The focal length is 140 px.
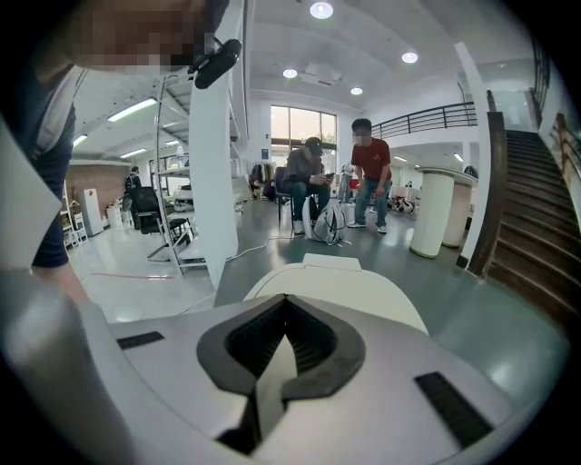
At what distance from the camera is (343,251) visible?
3.788ft

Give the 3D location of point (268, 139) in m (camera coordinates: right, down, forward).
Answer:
(-0.955, -4.065, 5.546)

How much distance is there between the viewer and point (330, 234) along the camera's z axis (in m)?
1.221

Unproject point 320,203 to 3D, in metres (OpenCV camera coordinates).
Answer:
(0.370, -0.303, 1.619)

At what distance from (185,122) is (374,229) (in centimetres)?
243.8

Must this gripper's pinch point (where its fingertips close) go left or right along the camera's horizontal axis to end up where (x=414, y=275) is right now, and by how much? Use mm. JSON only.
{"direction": "right", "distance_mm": 892}

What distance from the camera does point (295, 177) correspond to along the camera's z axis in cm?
152.7

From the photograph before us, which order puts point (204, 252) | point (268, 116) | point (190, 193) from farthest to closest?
point (268, 116), point (190, 193), point (204, 252)

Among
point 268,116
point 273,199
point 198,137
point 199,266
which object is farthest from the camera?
point 268,116

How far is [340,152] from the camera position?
614.8 cm

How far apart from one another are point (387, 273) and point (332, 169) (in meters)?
6.615

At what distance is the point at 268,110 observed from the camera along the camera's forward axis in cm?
511.6

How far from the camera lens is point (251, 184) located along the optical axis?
568.3cm

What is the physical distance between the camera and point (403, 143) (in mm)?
3998

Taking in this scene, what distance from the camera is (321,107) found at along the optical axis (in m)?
5.438

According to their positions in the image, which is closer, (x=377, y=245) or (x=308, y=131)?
(x=377, y=245)

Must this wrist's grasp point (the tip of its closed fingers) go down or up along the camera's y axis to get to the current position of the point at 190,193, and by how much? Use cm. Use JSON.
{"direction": "up", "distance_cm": 39.2}

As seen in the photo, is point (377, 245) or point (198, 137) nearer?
point (198, 137)

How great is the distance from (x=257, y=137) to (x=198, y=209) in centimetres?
607.8

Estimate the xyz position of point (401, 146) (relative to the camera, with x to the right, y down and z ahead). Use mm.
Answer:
(4566, -3346, 4139)

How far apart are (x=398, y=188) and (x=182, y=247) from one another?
5076 mm

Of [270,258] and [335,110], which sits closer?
[270,258]

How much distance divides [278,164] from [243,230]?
17.444 ft

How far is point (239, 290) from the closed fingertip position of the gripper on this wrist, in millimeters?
713

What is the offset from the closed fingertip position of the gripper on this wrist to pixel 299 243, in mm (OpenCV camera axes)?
(101, 91, 1202)

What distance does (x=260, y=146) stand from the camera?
5560 millimetres

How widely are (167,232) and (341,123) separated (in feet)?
26.653
